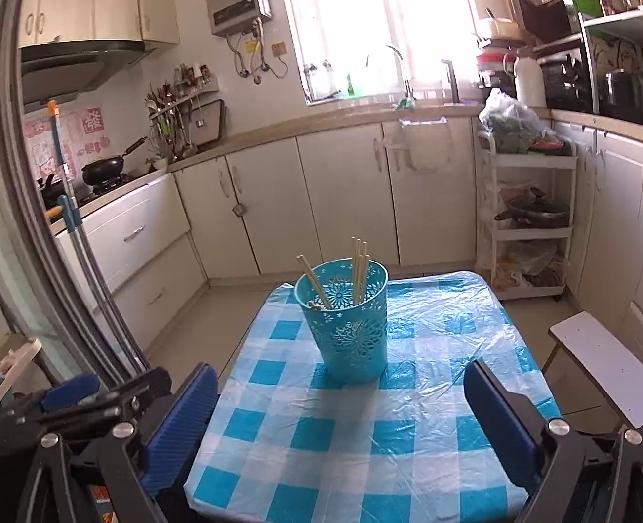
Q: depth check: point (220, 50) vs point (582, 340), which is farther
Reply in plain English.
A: Point (220, 50) is more distant.
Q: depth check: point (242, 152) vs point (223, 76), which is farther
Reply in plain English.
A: Point (223, 76) is more distant.
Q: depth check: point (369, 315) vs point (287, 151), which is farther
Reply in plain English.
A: Point (287, 151) is more distant.
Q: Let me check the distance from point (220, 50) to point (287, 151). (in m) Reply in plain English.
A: Close to 1.04 meters.
